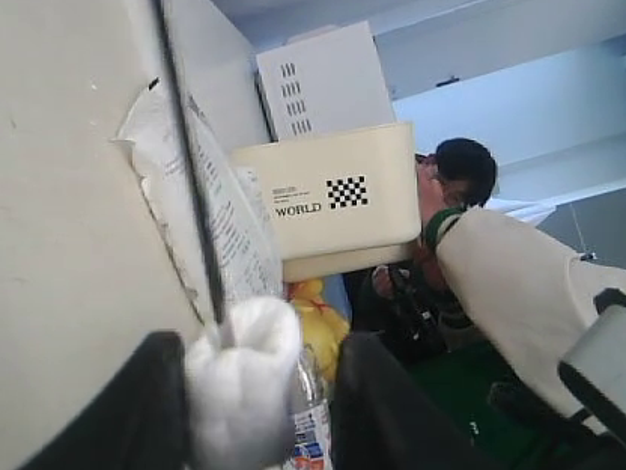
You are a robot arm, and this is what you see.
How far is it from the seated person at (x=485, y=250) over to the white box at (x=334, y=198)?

about 0.203 m

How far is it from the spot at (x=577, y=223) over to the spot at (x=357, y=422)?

about 5.210 m

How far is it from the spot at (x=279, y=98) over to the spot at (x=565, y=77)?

about 4.196 m

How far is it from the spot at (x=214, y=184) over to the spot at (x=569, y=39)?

about 3.531 m

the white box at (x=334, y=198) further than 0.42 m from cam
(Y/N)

Y

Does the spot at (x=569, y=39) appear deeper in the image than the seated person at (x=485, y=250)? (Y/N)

Y

